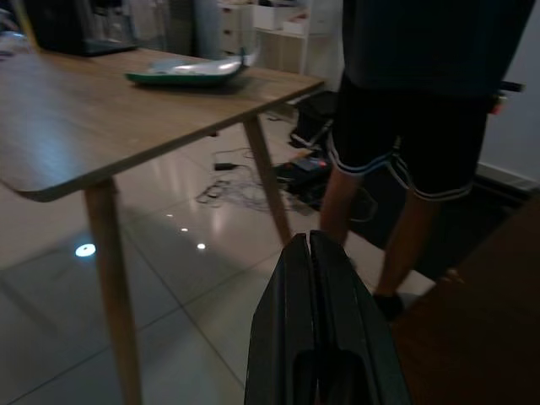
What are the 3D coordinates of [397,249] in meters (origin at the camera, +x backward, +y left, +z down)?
(-0.961, -0.353, 0.138)

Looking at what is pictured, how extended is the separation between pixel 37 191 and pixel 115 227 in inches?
7.56

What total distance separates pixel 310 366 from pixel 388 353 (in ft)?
0.05

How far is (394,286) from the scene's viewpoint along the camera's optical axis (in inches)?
39.84

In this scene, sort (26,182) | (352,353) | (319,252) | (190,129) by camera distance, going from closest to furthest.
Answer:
(352,353) → (319,252) → (26,182) → (190,129)

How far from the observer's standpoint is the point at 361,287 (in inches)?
3.27

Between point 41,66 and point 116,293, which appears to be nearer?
point 116,293

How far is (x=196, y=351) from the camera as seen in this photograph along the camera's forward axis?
94.9 centimetres

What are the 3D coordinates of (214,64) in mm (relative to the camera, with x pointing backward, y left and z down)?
(-737, 117, -285)

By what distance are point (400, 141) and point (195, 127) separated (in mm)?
514

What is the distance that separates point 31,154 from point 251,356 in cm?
47.4

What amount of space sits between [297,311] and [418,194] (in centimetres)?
85.5

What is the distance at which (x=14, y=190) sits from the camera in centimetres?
36.6

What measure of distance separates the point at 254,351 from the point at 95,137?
0.48m

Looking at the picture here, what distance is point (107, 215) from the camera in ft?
1.74

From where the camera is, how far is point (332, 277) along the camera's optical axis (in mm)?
83

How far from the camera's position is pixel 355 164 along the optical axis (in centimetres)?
84.7

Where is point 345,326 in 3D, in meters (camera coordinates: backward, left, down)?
(-0.071, -0.015, 0.026)

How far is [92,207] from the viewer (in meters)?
0.52

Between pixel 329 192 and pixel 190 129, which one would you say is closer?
pixel 190 129

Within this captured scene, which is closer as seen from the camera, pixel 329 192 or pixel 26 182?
pixel 26 182

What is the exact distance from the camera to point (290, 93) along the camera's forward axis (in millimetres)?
696

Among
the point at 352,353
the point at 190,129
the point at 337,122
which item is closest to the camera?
the point at 352,353
